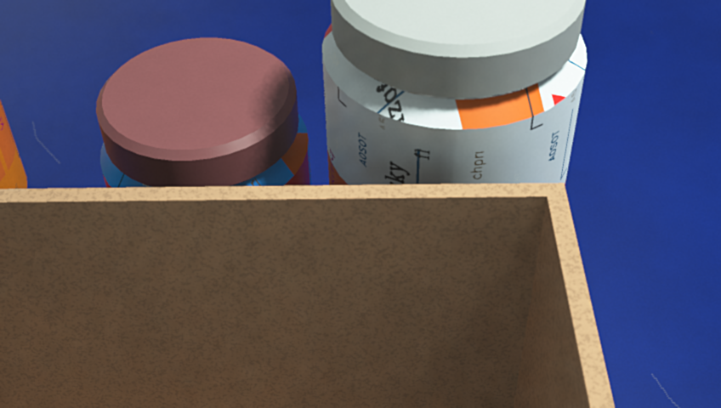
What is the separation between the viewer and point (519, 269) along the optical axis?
23.0 centimetres

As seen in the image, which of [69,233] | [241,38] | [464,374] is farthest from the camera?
[241,38]

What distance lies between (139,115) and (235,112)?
2.6cm

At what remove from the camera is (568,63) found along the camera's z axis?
0.763 feet

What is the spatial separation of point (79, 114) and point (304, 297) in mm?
235

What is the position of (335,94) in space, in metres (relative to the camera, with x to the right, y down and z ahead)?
(-0.006, -0.027, 0.237)

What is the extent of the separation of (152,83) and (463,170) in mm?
98

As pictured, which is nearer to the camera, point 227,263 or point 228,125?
point 227,263

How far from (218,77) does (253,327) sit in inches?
2.95

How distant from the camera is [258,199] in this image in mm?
215

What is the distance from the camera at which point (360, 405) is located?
0.269 metres

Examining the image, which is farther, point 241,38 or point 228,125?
point 241,38

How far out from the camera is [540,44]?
0.214 metres

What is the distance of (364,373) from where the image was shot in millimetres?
259

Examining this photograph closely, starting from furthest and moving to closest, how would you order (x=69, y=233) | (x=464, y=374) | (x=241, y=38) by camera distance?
(x=241, y=38), (x=464, y=374), (x=69, y=233)

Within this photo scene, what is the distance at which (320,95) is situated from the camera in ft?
1.444

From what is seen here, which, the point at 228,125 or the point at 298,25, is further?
the point at 298,25

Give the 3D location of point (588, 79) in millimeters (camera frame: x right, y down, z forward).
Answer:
(106, -58, 446)

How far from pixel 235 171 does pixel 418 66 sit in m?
0.068

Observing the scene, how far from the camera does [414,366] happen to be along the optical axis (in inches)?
10.10

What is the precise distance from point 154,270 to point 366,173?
5.7cm

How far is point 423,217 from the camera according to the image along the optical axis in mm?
218

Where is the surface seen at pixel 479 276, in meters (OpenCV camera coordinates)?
(0.029, 0.018, 0.232)
